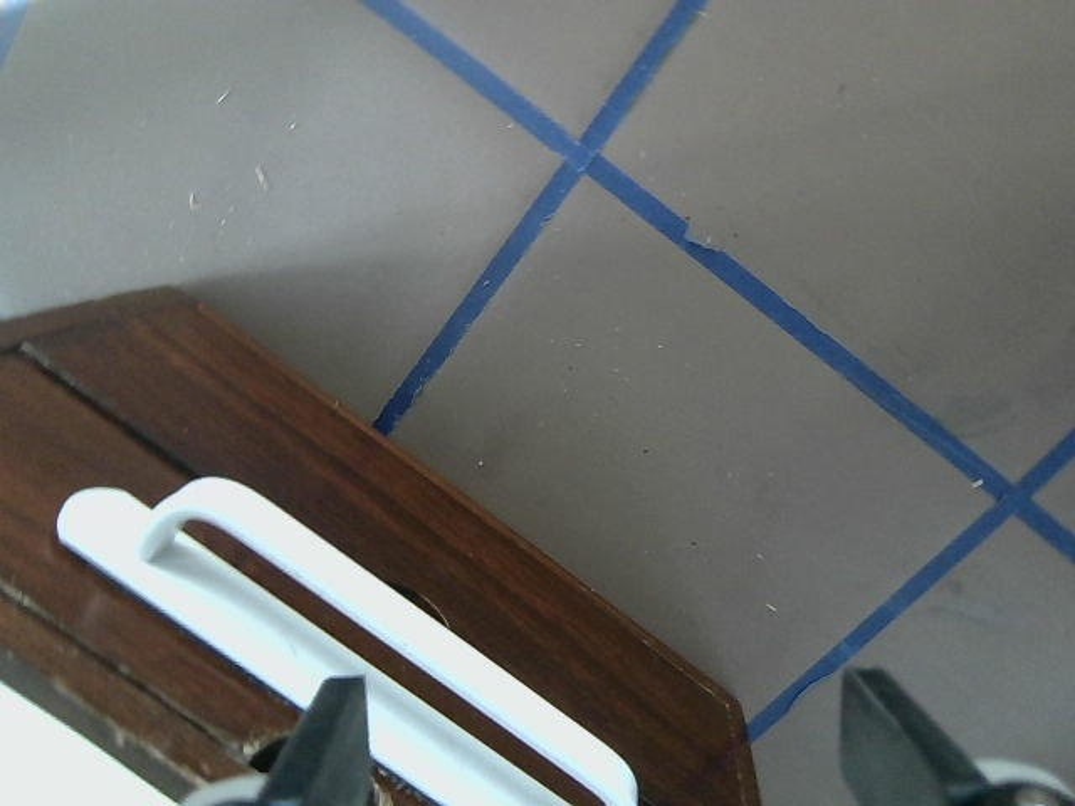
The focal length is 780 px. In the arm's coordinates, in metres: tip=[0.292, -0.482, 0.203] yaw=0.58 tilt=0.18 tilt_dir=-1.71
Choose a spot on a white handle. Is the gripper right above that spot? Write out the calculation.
White handle: at (219, 502)
Where the gripper would land: (621, 426)
Gap right in the image ~ -0.103 m
Gap up in the image ~ 0.022 m (measured parallel to the ground, though from here the point appears below the landing spot)
Image right, in the arm's axes = (cos(yaw), sin(yaw)) = (cos(0.58), sin(0.58)) = (0.836, 0.548)
Image up, in the arm's axes = (-sin(yaw), cos(yaw)) = (-0.548, 0.836)
Move = gap right * image right + gap up * image up = -0.103 * (0.836, 0.548) + 0.022 * (-0.548, 0.836) = (-0.098, -0.038) m
Goal = tip + move = (0.292, -0.482) + (-0.098, -0.038) = (0.194, -0.520) m
Distance to move = sqrt((-0.098)**2 + (-0.038)**2) = 0.105 m
Lined up (within 0.02 m)? 0.105 >= 0.02, so no
